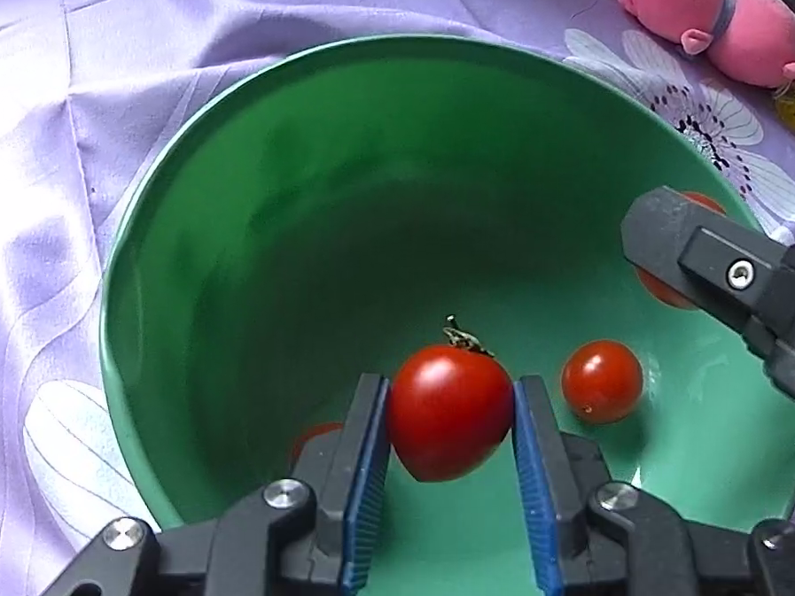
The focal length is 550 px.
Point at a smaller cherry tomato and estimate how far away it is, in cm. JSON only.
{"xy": [601, 382], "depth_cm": 18.5}
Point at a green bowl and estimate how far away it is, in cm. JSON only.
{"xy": [245, 174], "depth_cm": 17.2}
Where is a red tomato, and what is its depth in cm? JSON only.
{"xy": [448, 423], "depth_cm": 10.9}
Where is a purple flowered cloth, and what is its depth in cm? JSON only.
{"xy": [14, 174], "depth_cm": 19.1}
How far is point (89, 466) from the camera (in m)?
0.12
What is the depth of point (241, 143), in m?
0.16
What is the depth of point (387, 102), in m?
0.20
